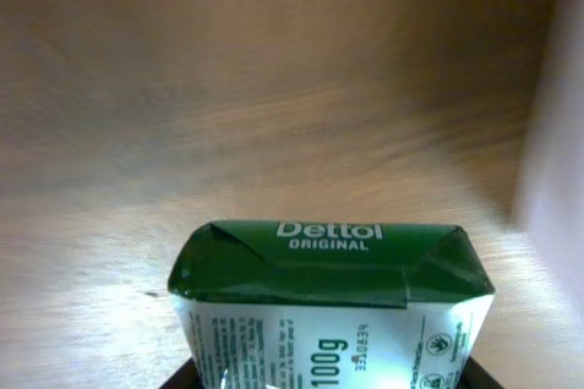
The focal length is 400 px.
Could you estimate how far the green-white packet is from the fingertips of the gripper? Approximately 39 millimeters.
